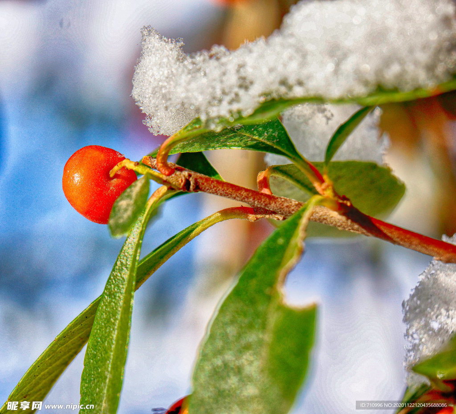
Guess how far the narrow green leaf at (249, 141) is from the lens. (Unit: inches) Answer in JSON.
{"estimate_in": 1.8}
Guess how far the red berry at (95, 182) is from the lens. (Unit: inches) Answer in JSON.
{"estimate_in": 1.7}
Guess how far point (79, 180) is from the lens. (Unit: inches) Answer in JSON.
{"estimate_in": 1.7}
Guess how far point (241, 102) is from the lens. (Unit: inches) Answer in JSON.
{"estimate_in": 1.4}
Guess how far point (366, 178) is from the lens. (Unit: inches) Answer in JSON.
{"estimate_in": 2.3}
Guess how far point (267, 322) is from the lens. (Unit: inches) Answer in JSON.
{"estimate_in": 1.2}
